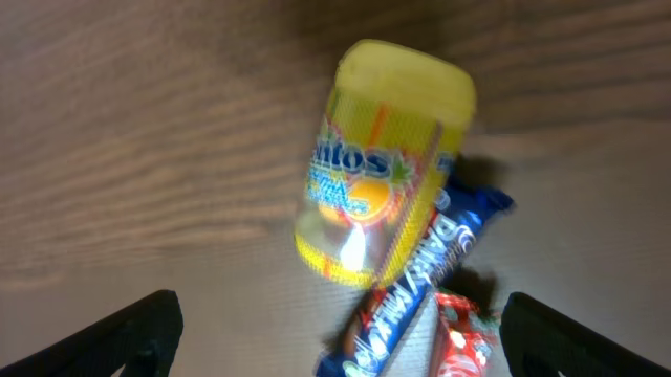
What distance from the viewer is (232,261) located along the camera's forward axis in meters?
0.215

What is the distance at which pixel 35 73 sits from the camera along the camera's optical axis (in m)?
0.211

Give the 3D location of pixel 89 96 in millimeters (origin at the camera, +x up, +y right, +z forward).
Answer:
(57, -153, 207)

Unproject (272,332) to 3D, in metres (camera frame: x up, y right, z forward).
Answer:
(-0.094, -0.044, 0.222)

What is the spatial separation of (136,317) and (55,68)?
21.0 centimetres

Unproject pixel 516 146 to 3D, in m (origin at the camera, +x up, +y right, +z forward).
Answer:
(0.021, 0.087, 0.167)

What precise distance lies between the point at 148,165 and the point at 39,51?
9.5cm

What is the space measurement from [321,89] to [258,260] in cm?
11.0

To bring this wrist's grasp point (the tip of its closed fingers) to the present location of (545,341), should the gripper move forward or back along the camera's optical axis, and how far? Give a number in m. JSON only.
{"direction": "back", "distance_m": 0.020}

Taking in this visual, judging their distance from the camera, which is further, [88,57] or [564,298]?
[88,57]

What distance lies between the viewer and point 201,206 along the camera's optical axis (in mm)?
210

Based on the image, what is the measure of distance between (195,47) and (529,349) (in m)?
0.201

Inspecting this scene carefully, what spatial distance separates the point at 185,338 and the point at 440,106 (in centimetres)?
23.1

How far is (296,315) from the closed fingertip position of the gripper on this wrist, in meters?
0.132

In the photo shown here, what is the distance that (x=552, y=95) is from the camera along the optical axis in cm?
15.8

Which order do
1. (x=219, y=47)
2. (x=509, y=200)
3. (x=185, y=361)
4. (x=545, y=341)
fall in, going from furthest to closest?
(x=185, y=361)
(x=219, y=47)
(x=509, y=200)
(x=545, y=341)

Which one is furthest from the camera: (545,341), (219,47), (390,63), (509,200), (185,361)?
(185,361)

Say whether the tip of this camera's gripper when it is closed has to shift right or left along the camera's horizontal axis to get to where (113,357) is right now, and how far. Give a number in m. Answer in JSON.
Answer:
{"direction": "left", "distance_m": 0.046}

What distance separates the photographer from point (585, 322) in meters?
0.181

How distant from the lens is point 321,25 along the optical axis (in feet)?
0.561

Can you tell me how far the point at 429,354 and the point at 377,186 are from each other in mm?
131

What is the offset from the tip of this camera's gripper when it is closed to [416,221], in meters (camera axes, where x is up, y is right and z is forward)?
(0.021, 0.032, 0.040)

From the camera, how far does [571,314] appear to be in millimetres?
181

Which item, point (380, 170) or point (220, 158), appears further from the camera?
point (220, 158)

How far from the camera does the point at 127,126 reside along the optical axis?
20.7cm

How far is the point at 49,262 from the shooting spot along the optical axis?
0.810 ft
